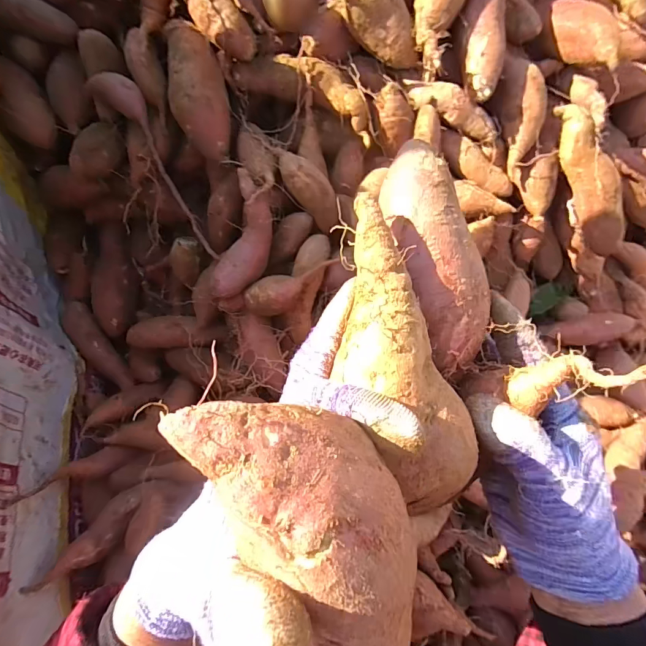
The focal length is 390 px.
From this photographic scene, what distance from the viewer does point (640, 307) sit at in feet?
1.748

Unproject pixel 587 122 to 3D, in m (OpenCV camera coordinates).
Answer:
(0.304, -0.230, 0.448)

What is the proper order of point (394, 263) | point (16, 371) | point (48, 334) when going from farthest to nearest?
point (48, 334) → point (16, 371) → point (394, 263)

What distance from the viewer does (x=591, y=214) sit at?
462 millimetres

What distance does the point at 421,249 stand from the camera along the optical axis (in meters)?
0.187

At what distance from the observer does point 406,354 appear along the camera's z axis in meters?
0.157

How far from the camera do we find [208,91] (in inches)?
17.36

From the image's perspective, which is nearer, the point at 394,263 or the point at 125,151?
the point at 394,263

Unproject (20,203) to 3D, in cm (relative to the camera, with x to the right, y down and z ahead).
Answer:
(-38.7, -15.3, 49.9)

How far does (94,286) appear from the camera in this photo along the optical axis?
538 mm

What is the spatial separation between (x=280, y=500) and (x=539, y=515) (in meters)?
0.151

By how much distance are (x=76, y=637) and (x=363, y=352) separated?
193 millimetres

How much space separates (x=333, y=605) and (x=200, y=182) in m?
0.534

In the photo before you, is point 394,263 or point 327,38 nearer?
point 394,263

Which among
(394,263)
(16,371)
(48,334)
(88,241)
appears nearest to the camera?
(394,263)

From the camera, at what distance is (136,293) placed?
0.561 meters

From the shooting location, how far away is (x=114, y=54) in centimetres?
49.2

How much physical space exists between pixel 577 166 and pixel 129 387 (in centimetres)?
62.8

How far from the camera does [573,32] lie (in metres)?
0.456

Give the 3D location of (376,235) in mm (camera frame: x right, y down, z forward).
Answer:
(23, -38, 169)

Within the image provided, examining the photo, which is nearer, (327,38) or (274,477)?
(274,477)

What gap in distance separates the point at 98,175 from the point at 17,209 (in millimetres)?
112
